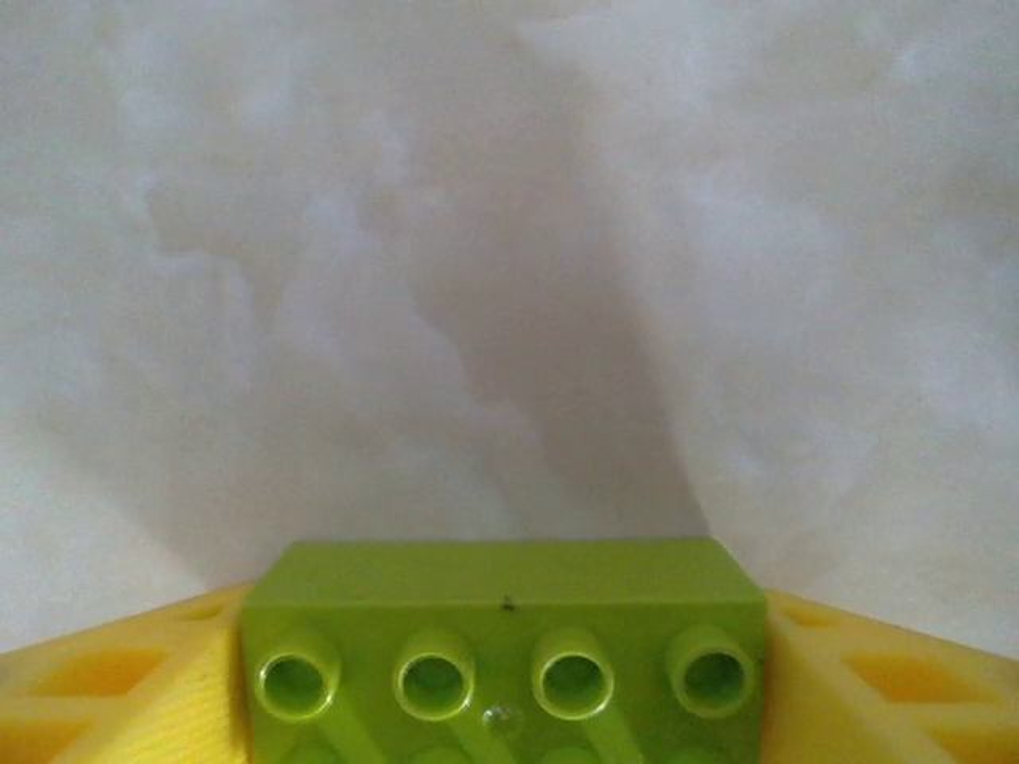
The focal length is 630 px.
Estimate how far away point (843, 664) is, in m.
0.07
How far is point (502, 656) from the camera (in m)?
0.07
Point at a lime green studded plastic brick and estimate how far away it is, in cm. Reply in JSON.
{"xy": [535, 651], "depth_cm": 7.3}
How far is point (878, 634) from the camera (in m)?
0.07
